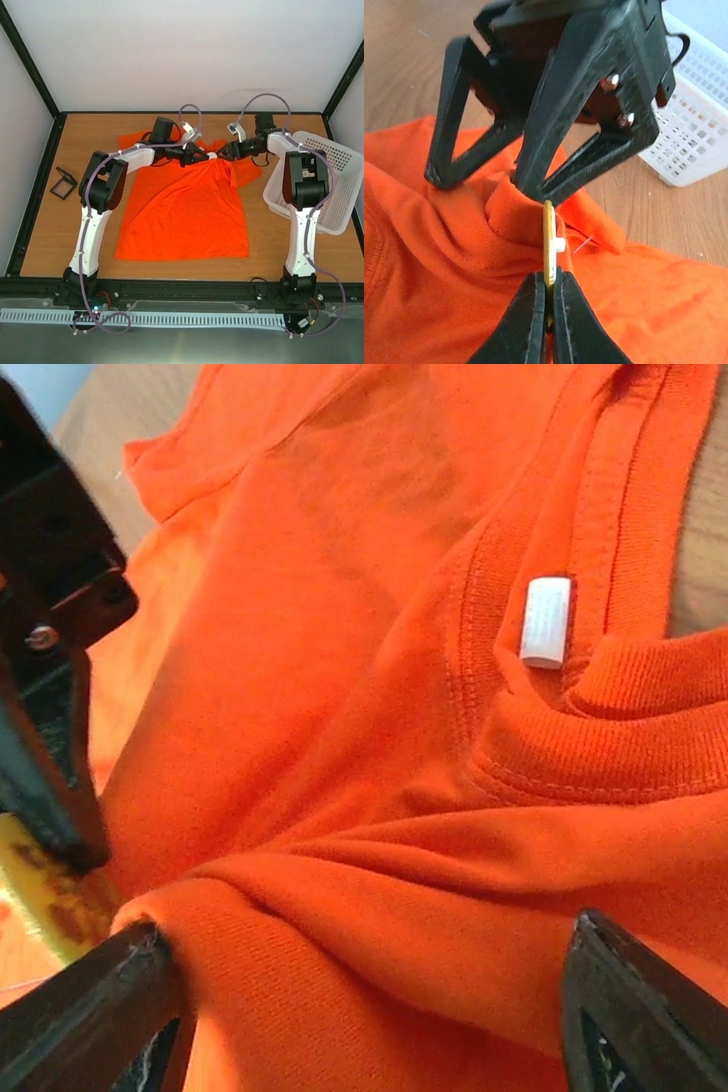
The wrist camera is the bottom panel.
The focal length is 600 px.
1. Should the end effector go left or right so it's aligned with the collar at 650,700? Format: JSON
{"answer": "right"}
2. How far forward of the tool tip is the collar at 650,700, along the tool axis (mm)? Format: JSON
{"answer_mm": 55}
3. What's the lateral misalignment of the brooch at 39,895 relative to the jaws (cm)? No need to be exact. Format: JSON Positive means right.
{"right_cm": -5}
